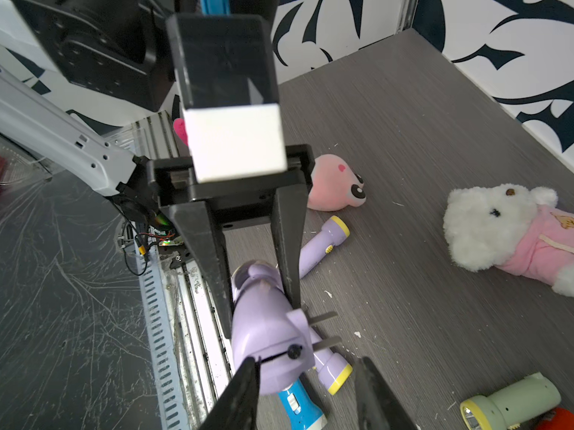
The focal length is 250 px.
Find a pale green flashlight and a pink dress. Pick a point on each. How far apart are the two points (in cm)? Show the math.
Pale green flashlight: at (493, 413), depth ≈ 31.2 cm
Pink dress: at (562, 237), depth ≈ 34.0 cm
Gap across the image ≈ 23.3 cm
Depth gap = 34.0 - 31.2 = 2.8 cm
Straight-line distance = √(gap across the image² + depth gap²) = √(23.3² + 2.8²) = 23.5 cm
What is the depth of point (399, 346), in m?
0.391
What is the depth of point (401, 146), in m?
0.550
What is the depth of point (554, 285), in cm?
32.3
